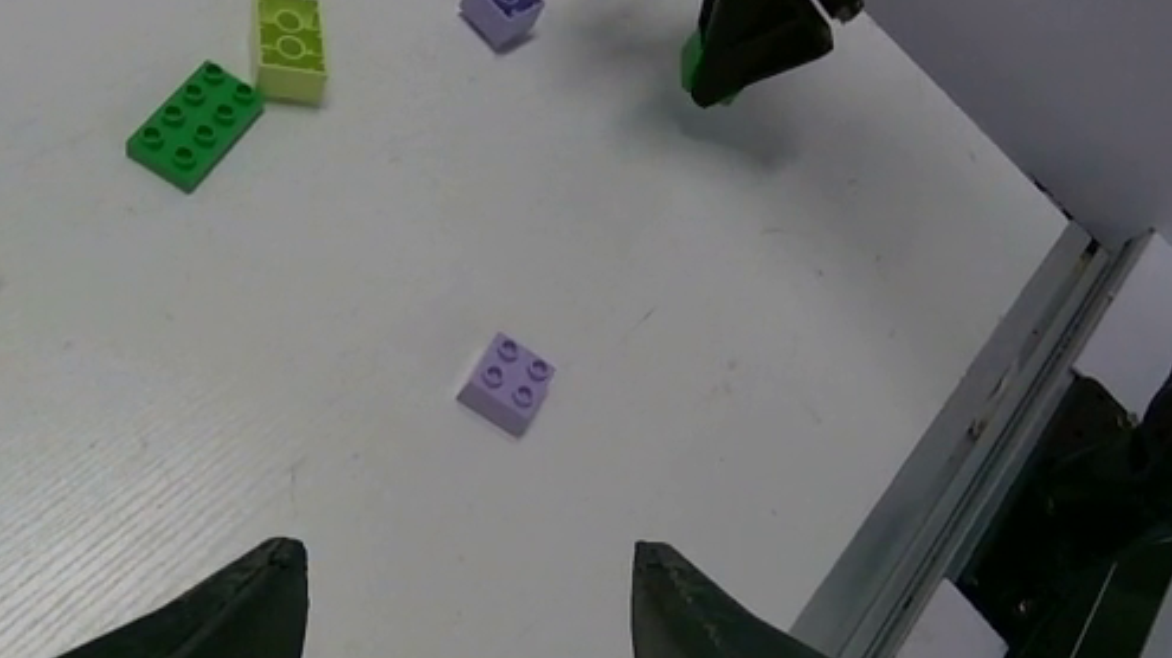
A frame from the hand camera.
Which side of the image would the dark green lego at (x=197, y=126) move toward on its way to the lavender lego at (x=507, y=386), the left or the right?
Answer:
right
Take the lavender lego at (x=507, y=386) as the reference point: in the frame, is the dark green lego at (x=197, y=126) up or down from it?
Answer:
up
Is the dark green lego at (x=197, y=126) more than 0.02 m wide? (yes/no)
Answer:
Yes
